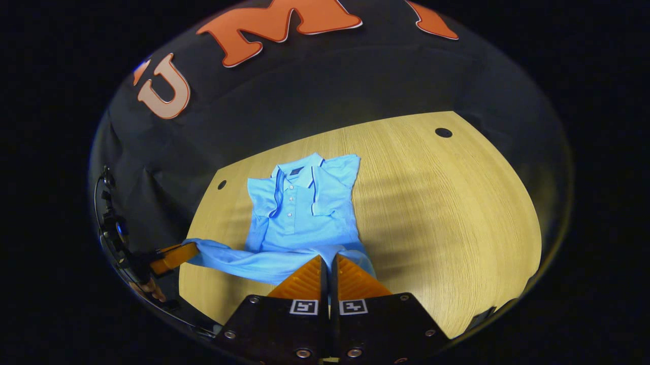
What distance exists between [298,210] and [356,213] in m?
0.129

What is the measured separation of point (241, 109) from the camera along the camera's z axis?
40.4 cm

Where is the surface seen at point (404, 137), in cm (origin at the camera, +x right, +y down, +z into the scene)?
(22.0, -15.6, 40.2)

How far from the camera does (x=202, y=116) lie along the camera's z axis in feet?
1.275

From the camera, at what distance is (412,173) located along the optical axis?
1.051ft

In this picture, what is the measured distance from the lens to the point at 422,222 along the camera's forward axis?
24.6 cm

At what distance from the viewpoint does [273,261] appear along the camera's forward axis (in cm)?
15.9

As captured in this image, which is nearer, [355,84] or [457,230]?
[457,230]

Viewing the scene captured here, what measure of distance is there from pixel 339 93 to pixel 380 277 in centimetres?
49.4

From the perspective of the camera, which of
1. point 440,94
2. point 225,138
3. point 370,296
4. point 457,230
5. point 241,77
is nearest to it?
point 370,296

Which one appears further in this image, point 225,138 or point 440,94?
point 225,138

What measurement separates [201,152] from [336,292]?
0.770 m

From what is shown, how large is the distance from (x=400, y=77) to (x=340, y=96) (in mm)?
187

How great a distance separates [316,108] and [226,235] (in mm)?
498

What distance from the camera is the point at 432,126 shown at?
38.9 cm

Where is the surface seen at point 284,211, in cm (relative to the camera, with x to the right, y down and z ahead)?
(-9.6, 6.5, 36.7)

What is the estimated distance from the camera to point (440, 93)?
0.337m

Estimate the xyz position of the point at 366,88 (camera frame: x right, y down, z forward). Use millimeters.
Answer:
(112, -310, 369)

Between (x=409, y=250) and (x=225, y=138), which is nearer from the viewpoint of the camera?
(x=409, y=250)

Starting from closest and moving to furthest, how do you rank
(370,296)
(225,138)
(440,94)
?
(370,296) → (440,94) → (225,138)

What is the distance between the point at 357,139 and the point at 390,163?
0.501 feet

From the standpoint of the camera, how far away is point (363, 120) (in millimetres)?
490

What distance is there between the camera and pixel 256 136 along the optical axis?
1.739 feet
